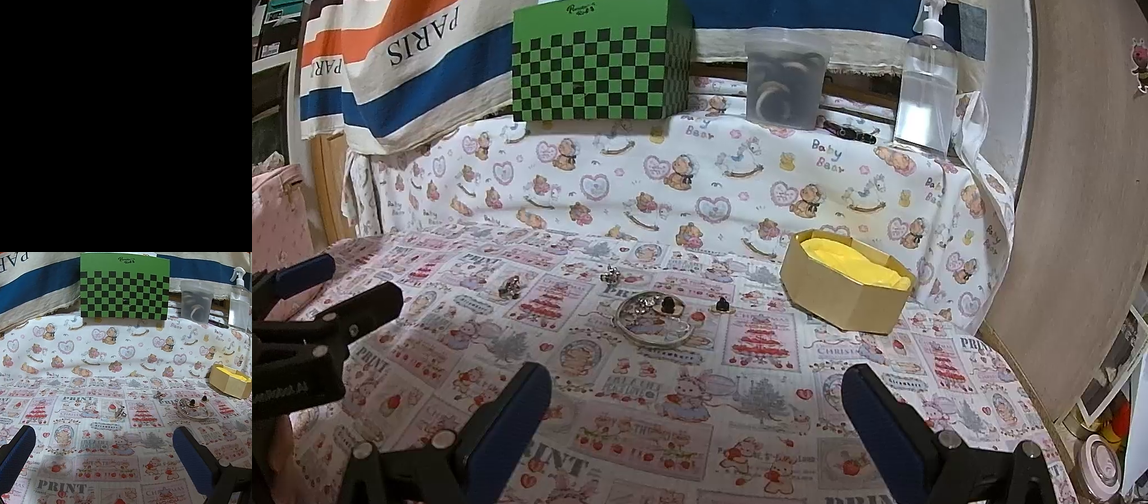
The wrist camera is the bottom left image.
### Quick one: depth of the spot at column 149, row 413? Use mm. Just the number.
261

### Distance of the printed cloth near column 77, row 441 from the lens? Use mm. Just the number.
189

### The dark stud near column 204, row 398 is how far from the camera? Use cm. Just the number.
30.5

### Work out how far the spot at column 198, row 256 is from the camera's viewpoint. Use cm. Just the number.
33.0

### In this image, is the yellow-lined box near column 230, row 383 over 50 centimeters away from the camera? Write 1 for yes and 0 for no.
0

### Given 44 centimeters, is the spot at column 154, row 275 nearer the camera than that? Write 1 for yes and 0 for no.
1

